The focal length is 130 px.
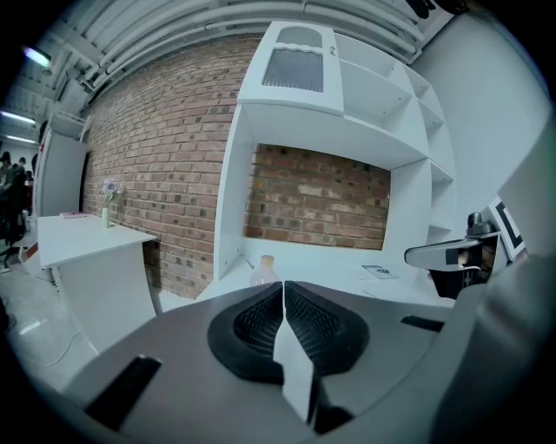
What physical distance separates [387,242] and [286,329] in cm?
61.9

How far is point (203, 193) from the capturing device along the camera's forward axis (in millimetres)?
615

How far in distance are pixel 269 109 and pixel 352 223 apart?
24.41 inches

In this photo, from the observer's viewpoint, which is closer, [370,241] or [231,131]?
[231,131]

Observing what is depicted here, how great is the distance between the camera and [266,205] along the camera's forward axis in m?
0.622

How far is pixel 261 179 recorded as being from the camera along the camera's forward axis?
61.2cm

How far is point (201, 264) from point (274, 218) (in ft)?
1.573

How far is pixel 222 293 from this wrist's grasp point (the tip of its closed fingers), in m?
0.260

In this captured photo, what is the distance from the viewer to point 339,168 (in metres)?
0.613

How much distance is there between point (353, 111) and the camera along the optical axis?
1.707 feet

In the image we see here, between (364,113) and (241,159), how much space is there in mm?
710

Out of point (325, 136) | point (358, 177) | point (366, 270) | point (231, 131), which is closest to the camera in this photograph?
point (231, 131)

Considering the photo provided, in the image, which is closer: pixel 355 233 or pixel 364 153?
pixel 364 153

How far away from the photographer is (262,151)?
0.601m

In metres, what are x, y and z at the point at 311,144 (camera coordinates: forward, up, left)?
(0.488, 0.312, -0.132)

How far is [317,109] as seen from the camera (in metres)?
0.291

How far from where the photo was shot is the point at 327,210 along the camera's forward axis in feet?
2.060

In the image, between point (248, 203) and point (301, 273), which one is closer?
point (301, 273)

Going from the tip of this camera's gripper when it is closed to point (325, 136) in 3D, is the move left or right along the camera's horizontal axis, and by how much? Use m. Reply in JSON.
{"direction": "right", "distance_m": 0.159}

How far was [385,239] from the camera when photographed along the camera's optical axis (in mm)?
554

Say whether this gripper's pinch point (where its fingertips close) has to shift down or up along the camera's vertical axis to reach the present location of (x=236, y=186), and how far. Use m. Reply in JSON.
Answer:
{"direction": "up", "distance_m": 0.159}

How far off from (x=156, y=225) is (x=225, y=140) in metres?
0.639

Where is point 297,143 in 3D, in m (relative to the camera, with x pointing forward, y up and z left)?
(0.502, 0.321, -0.076)

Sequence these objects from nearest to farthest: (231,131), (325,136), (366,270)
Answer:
(231,131) → (325,136) → (366,270)

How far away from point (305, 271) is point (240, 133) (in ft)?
1.717

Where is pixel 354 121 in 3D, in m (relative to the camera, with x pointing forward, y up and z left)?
(0.301, 0.289, -0.219)

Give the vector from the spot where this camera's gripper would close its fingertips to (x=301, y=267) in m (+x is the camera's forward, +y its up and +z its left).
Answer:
(0.407, -0.143, -0.085)
